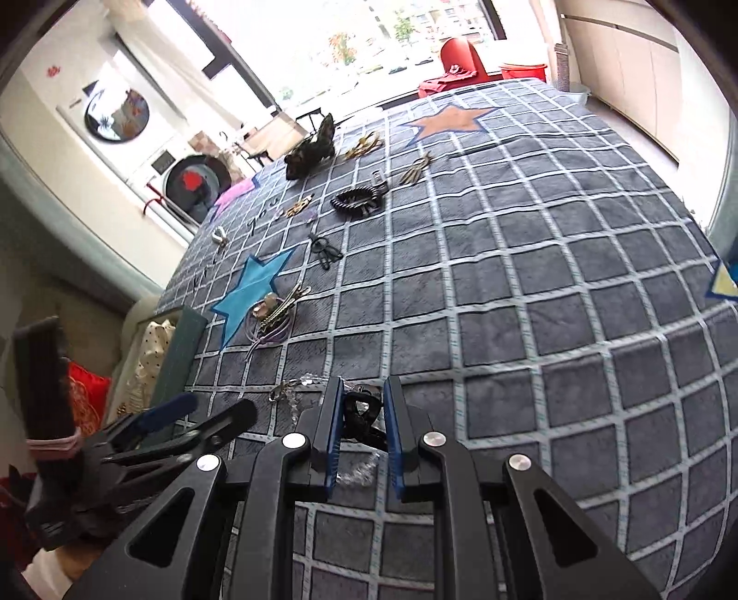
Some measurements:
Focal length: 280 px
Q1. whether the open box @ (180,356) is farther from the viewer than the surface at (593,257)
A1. Yes

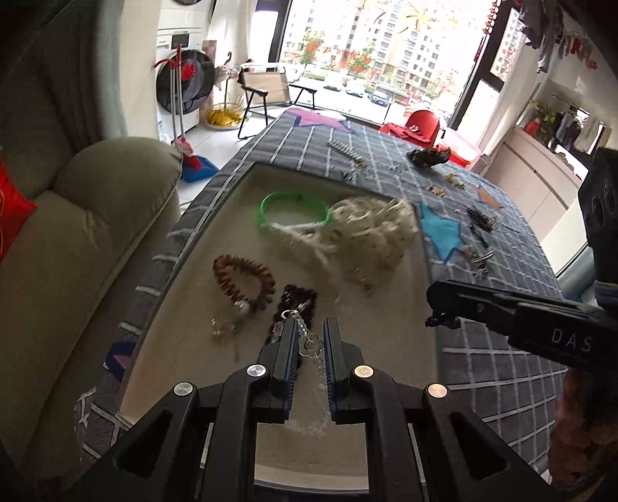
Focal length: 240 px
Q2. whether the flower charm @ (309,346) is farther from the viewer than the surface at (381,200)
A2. No

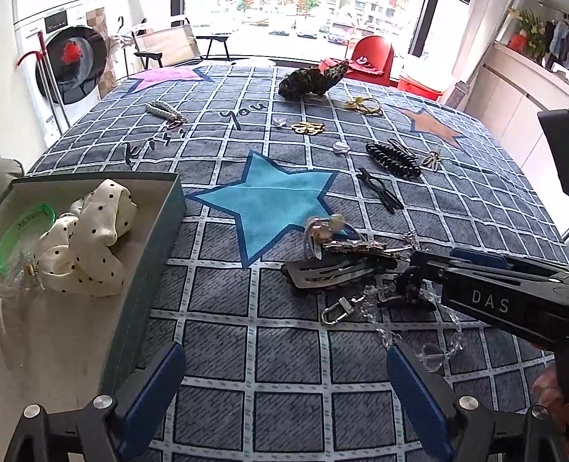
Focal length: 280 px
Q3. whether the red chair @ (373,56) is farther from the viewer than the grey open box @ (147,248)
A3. Yes

